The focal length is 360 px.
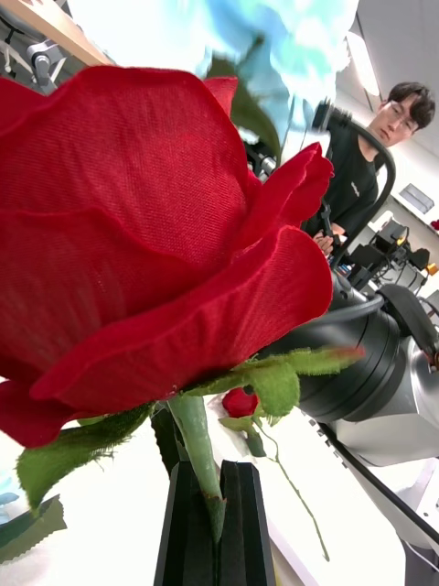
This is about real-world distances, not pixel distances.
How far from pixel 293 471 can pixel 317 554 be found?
14.4 cm

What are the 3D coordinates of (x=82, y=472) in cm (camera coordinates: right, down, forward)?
(-15.8, 21.1, 41.8)

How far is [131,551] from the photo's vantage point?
15.36 inches

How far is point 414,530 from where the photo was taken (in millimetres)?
234

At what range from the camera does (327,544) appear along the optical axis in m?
0.596

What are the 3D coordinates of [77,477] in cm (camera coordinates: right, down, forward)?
(-16.2, 21.3, 41.0)

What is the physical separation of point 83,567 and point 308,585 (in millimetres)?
320

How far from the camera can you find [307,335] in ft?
0.644

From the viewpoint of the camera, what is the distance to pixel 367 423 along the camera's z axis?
0.717 ft

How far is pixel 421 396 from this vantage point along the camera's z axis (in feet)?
0.673

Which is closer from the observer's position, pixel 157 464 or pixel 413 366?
pixel 413 366

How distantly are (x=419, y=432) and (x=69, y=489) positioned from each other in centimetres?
36.5

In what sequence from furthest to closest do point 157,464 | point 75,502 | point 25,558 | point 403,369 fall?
point 157,464
point 75,502
point 25,558
point 403,369

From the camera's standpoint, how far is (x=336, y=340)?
19.6cm

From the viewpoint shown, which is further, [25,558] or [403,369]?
[25,558]

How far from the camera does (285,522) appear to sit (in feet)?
1.884

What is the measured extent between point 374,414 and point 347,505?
0.628m

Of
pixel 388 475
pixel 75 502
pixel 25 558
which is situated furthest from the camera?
pixel 75 502

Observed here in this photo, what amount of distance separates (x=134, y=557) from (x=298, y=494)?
351 millimetres

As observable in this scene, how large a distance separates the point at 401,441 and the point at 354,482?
591 mm

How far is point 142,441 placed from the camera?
0.510m

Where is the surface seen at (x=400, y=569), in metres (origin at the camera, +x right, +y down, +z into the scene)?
(0.362, 0.548, 0.705)

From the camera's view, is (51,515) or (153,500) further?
(153,500)
